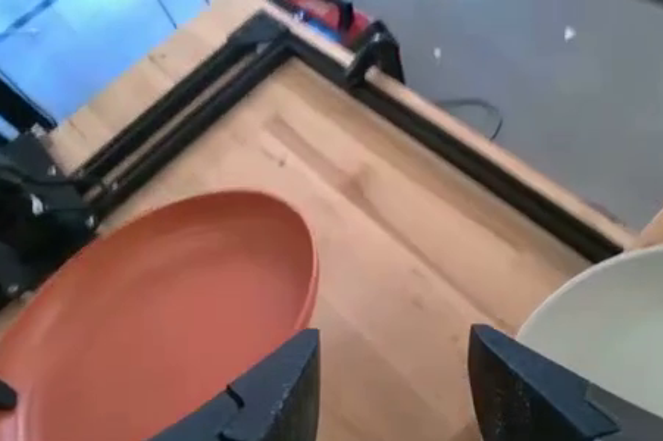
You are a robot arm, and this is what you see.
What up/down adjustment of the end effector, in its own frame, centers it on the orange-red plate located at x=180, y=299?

Down by 6.2 cm

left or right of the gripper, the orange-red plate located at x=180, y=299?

Left

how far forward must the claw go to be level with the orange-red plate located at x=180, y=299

16.1 cm

